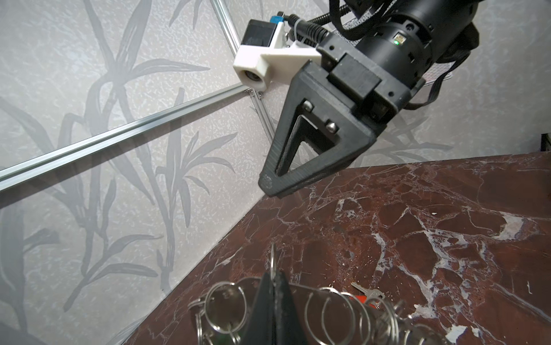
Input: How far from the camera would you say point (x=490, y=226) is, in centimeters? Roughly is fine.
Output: 31cm.
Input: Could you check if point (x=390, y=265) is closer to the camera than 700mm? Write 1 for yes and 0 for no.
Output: 1
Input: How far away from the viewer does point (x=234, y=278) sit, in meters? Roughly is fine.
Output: 0.45m.
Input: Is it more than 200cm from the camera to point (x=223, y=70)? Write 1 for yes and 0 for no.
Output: 0
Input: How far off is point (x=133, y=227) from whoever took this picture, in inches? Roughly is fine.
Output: 20in.
